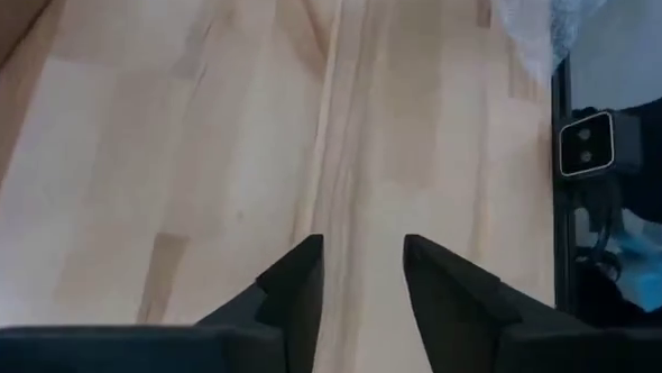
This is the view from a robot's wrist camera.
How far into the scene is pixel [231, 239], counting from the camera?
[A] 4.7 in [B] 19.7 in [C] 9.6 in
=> [C]
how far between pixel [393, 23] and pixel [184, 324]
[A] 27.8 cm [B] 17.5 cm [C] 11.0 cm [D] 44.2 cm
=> [A]
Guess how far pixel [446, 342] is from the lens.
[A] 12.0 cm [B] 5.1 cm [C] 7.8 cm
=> [C]
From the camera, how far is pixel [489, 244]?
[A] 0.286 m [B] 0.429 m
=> [A]
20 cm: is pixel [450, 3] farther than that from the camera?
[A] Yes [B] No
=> [A]
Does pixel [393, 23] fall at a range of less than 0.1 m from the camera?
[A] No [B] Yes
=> [A]
